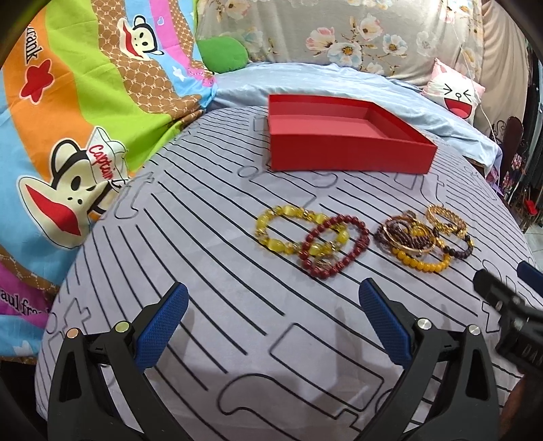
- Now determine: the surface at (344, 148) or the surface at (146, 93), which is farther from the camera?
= surface at (146, 93)
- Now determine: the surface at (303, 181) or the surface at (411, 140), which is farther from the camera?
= surface at (411, 140)
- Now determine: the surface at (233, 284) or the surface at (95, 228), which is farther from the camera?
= surface at (95, 228)
